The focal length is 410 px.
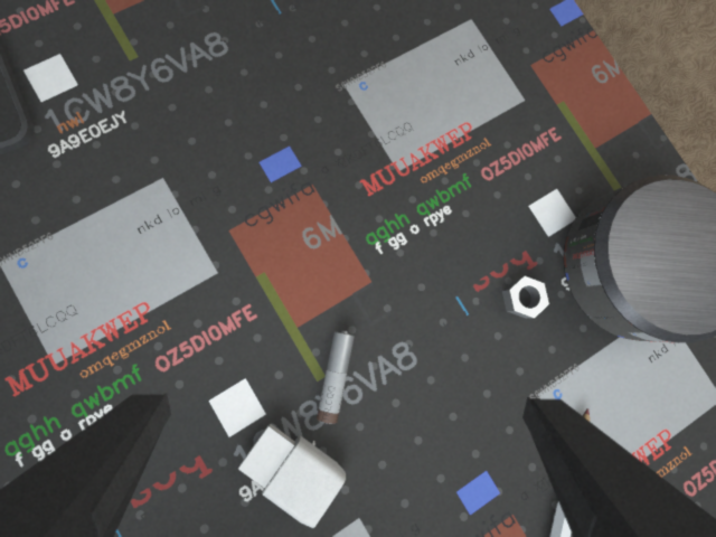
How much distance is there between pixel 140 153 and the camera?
0.219 metres

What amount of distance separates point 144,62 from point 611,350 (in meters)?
0.304

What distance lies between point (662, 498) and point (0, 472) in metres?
0.260

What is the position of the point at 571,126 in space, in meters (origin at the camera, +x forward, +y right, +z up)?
(0.243, 0.127, 0.084)

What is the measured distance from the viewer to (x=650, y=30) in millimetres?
481

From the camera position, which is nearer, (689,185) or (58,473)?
(58,473)

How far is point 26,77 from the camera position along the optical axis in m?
0.219

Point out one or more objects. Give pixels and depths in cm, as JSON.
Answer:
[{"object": "plug", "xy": [293, 474], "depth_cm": 19.0}, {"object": "battery", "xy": [335, 377], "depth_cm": 20.2}, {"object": "can", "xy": [647, 261], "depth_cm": 19.8}, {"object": "nut", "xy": [535, 295], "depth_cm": 22.2}]

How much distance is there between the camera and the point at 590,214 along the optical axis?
0.216 meters

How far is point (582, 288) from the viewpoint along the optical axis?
0.703 ft

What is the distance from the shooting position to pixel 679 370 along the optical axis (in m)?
0.229

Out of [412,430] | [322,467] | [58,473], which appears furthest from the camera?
[412,430]

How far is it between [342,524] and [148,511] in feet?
0.309

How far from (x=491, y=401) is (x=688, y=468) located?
115mm

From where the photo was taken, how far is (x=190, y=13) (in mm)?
232

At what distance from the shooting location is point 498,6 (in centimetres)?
25.0

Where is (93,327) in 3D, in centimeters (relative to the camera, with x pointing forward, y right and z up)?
(20.5, -13.3, -3.0)

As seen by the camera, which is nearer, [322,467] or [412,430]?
[322,467]
